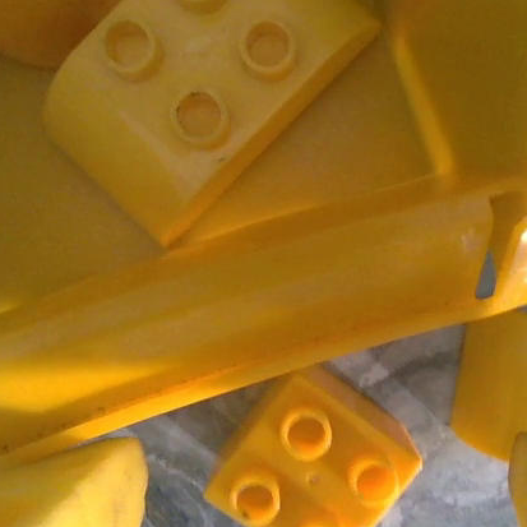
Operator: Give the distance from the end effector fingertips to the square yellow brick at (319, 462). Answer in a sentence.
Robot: The gap from the gripper tips to the square yellow brick at (319, 462) is around 0.3 centimeters.
